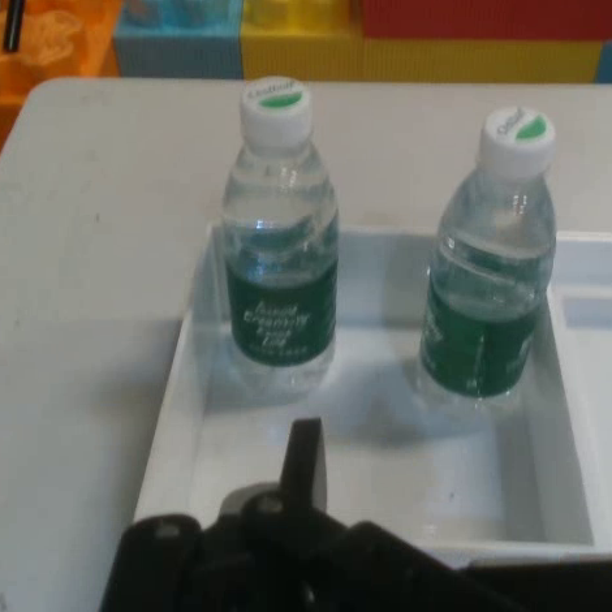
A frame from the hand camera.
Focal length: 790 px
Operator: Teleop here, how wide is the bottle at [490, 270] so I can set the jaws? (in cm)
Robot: That'd be about 5.6 cm.
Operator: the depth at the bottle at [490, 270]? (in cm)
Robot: Roughly 37.2 cm from the viewpoint.
